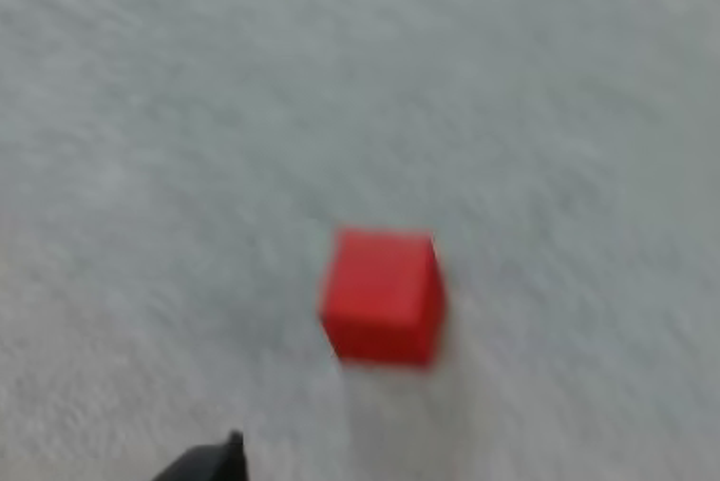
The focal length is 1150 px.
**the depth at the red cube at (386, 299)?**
It's 44.0 cm away.

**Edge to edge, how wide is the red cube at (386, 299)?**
Roughly 5.0 cm.

